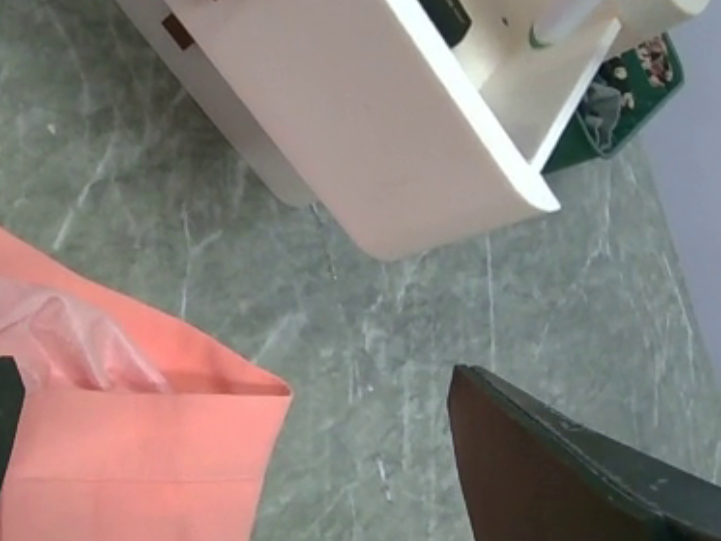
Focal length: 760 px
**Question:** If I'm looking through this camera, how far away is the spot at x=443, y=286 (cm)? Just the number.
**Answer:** 59.4

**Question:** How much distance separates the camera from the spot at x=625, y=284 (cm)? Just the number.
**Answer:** 82.9

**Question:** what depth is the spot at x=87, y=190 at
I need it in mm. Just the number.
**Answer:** 388

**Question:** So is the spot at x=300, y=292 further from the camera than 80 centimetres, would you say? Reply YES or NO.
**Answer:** NO.

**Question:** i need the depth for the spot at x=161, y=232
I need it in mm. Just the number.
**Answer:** 415

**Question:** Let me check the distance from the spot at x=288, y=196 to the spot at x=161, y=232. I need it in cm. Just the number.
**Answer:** 10.2

